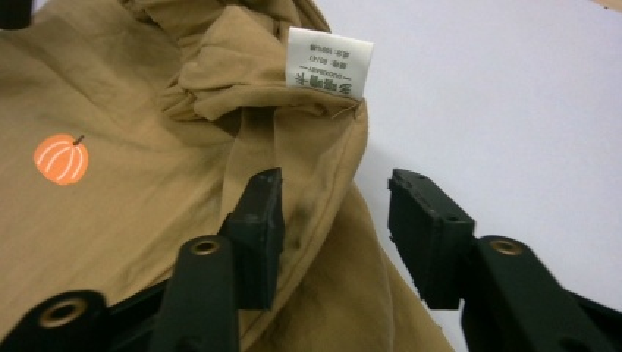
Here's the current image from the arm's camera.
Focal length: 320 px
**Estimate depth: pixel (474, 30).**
about 234mm

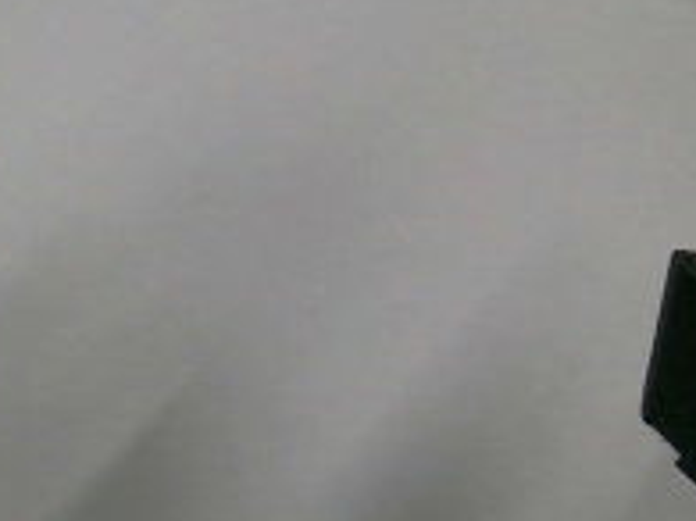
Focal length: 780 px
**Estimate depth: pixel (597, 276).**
about 150mm

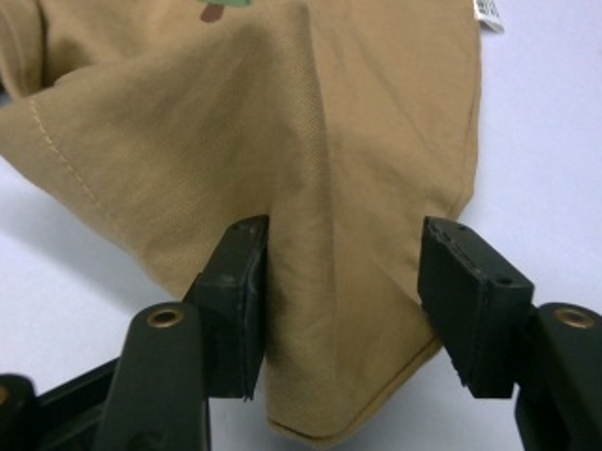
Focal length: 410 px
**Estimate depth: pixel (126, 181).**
about 90mm

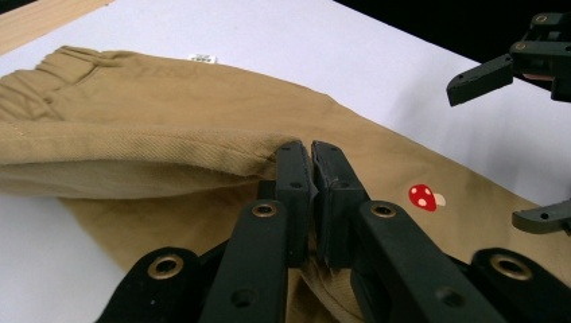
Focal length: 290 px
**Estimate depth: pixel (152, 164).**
about 127mm

